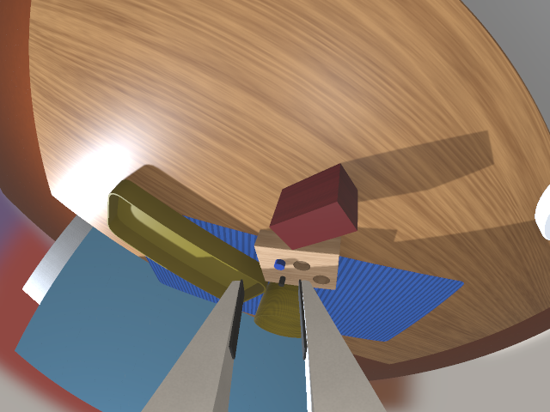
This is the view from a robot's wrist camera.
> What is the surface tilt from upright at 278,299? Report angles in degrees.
3°.
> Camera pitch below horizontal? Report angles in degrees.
44°.
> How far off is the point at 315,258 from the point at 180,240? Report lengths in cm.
20 centimeters.
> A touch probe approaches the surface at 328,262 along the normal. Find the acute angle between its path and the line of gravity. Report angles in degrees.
0°.
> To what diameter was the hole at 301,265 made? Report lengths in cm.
2 centimeters.
